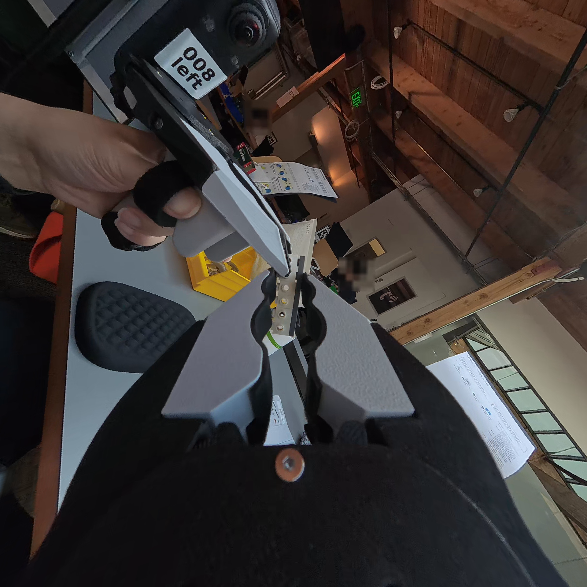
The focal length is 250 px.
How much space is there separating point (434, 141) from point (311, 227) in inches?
197.56

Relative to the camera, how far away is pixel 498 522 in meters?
0.045

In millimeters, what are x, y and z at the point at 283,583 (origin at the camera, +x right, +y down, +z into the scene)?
(-2, 44, 37)

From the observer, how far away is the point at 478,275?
412.4 cm

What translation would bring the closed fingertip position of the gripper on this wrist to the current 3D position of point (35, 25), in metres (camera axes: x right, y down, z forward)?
(-0.599, -0.610, 0.420)

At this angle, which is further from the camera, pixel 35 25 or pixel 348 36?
pixel 348 36

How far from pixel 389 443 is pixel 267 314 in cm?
6.6

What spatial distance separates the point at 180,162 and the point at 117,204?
9.2cm

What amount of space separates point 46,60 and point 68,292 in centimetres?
41.1

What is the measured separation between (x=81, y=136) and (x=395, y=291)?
17.193ft

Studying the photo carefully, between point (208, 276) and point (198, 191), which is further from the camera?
point (208, 276)

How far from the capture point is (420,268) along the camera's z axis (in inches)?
190.69

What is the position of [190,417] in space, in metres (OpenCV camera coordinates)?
(-0.026, 0.032, 0.063)

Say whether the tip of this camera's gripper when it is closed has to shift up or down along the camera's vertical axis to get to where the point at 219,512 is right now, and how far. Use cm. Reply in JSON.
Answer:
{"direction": "down", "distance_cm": 5.2}

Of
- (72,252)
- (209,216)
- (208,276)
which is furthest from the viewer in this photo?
(208,276)

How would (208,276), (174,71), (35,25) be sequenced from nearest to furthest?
(174,71), (208,276), (35,25)

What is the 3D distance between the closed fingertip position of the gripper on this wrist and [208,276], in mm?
381

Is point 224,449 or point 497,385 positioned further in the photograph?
point 497,385

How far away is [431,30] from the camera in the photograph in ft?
10.467

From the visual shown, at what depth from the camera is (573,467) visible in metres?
3.122

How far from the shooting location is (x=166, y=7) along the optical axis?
14.6cm

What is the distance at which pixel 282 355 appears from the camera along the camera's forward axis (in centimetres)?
76.4

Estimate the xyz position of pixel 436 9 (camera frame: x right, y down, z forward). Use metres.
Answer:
(1.719, -3.414, 2.962)

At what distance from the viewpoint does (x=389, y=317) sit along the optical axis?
4.844 metres

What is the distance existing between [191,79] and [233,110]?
14.077ft

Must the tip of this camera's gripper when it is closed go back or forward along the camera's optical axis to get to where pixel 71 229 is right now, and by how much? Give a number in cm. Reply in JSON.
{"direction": "forward", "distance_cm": 20.0}

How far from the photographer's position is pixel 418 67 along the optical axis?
375.6 centimetres
